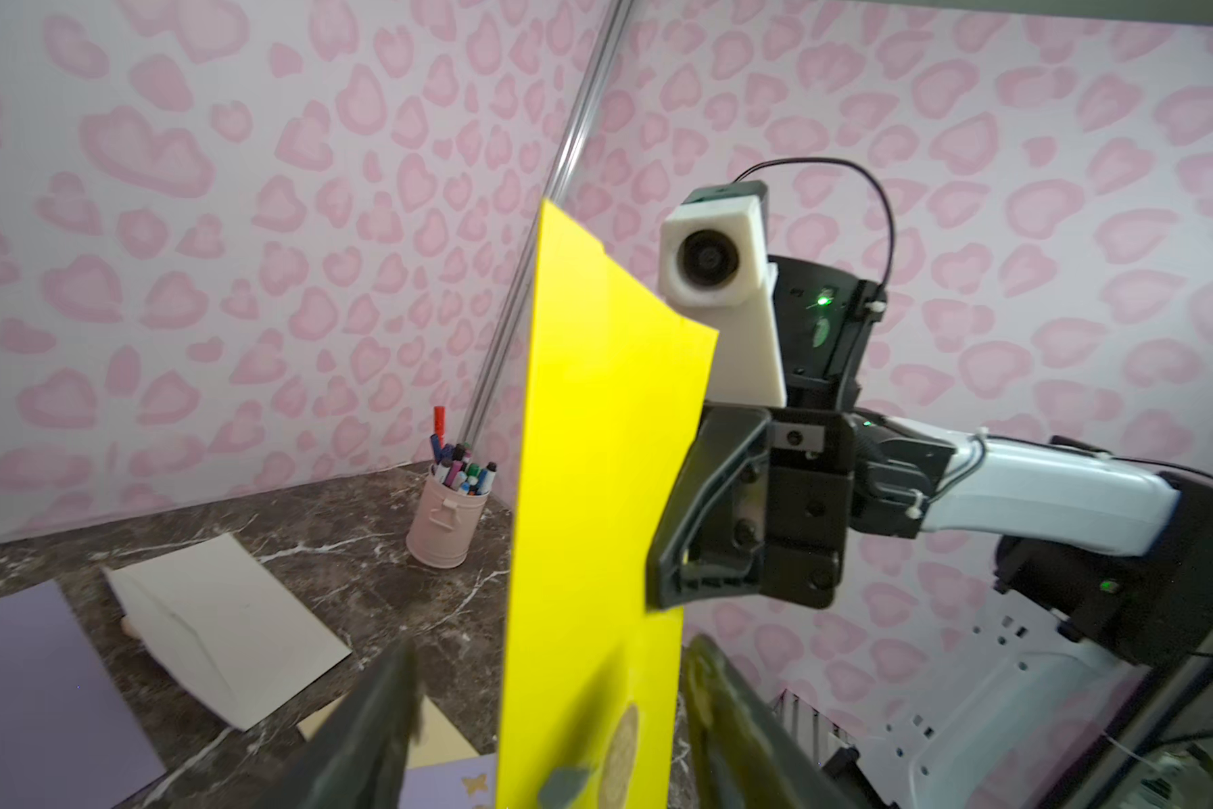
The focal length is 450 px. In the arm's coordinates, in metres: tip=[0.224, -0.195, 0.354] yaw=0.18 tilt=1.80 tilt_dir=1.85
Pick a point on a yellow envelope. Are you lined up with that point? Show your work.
Yellow envelope: at (603, 448)
Where the gripper would land if lowered vertically: (549, 658)
Gap right in the image: about -0.005 m, after correcting for the viewing angle (in raw pixels, the point is right of the landing spot)
Gap up in the image: about 0.007 m
Image right, in the arm's axes = (cos(yaw), sin(yaw)) = (cos(0.18), sin(0.18)) = (0.984, 0.179)
Image up, in the arm's axes = (-sin(yaw), cos(yaw)) = (-0.179, 0.984)
Move = gap right * image right + gap up * image up = -0.005 * (0.984, 0.179) + 0.007 * (-0.179, 0.984) = (-0.006, 0.006) m
Target = tip + move = (0.224, -0.195) + (-0.006, 0.006) = (0.218, -0.189) m
Distance to move = sqrt((-0.006)^2 + 0.006^2) = 0.008 m
Lined up (within 0.02 m)? 0.008 < 0.02, so yes
